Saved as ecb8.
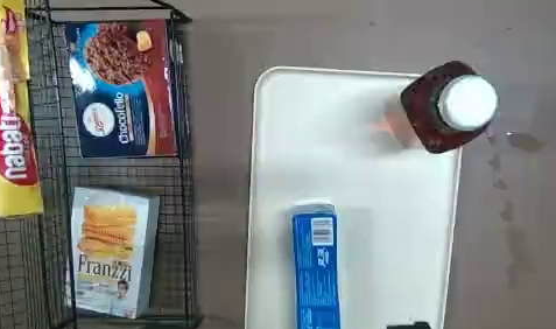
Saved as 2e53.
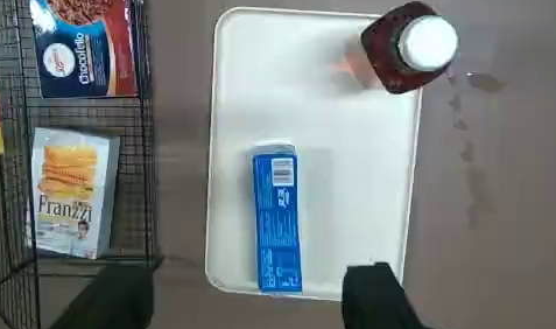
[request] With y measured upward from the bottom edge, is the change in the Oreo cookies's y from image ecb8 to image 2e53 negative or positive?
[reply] positive
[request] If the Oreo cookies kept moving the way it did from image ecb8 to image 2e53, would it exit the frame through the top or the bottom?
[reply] the top
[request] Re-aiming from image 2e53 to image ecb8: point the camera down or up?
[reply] up
